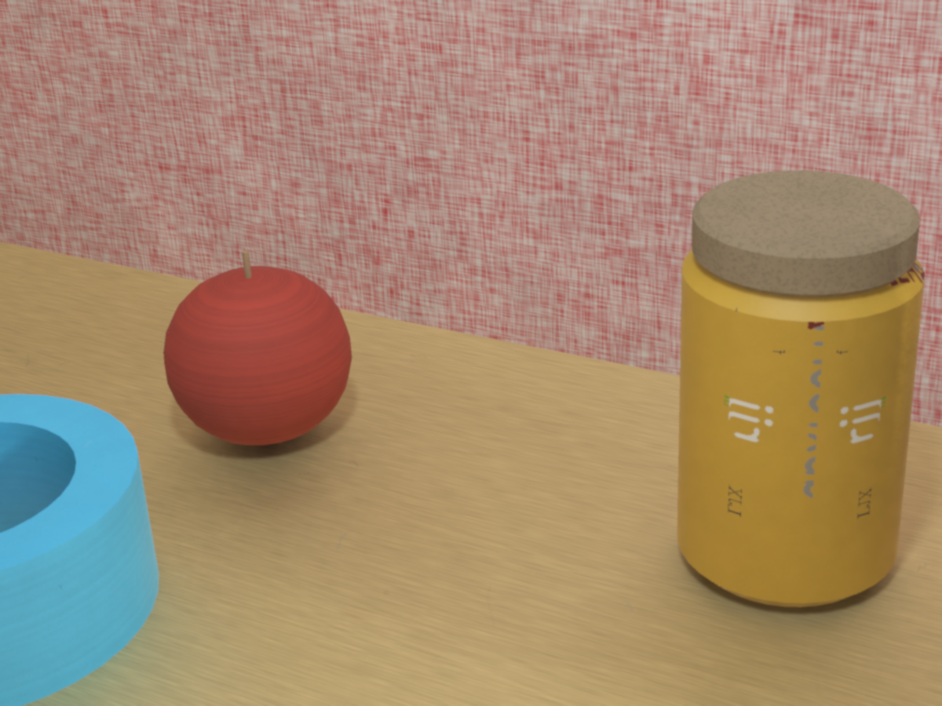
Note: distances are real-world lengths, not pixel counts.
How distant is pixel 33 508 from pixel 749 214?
26.4 cm

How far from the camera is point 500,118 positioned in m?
0.79

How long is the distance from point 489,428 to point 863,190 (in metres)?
0.19

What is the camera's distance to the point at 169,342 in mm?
558

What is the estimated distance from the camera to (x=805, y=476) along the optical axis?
1.458 feet

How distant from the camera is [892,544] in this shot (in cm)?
47.3

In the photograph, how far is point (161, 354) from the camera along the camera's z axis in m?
0.65

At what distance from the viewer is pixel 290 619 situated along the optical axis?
18.91 inches

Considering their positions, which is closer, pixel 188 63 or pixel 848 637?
pixel 848 637

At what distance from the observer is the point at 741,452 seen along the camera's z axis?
17.65 inches

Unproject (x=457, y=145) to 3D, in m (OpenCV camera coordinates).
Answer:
(-0.007, -0.112, 0.812)

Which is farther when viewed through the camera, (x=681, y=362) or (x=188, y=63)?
(x=188, y=63)

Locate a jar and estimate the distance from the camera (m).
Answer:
(797, 383), 0.431 m

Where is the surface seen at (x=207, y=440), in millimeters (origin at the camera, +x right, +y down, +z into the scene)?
(-102, 34, 584)

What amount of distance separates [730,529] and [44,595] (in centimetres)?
20.7

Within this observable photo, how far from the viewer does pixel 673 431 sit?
1.880 feet

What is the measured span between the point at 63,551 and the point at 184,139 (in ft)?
1.65

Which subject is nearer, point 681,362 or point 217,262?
point 681,362
